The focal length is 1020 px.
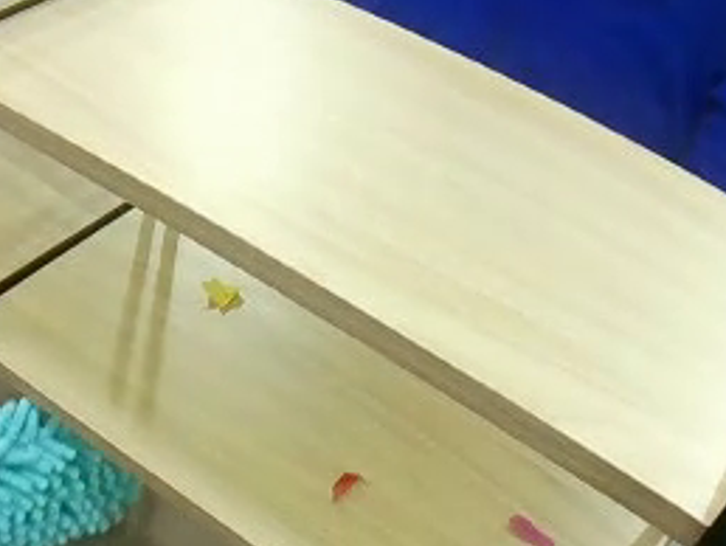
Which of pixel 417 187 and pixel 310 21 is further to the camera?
pixel 310 21

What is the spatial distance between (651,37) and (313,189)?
0.433 m

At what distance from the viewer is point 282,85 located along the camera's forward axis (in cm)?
46.6

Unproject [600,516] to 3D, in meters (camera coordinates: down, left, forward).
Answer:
(0.130, -0.132, 0.537)

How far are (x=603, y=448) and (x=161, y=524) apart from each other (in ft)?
1.366

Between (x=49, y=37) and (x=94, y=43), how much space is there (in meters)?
0.023

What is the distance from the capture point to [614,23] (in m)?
0.747

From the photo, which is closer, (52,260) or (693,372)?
(693,372)

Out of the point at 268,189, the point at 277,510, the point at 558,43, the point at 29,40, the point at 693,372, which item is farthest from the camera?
the point at 558,43

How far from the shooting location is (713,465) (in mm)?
338

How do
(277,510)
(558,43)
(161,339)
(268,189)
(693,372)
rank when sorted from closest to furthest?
(693,372)
(268,189)
(277,510)
(161,339)
(558,43)

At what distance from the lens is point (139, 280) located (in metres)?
0.617

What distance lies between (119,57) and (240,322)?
7.70 inches

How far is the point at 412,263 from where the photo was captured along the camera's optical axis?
1.267 ft

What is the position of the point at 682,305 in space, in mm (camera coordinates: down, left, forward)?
(11, -131, 404)

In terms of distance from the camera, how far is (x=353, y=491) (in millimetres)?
523

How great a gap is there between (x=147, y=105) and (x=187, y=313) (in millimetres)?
192

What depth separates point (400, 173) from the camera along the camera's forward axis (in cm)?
43.0

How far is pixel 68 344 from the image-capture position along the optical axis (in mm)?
567

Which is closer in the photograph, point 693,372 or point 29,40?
point 693,372

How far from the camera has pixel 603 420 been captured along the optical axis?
0.344m

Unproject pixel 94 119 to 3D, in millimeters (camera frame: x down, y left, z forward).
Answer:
(-68, 114, 425)
